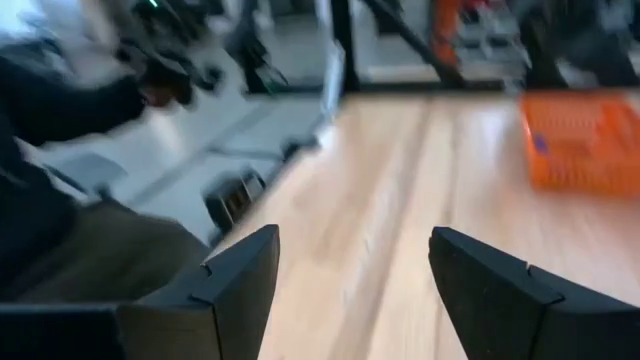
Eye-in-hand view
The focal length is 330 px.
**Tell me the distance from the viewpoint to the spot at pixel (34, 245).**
Roughly 53.3 centimetres

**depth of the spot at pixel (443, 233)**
Roughly 9.6 centimetres

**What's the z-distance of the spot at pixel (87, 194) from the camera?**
Roughly 68.8 centimetres

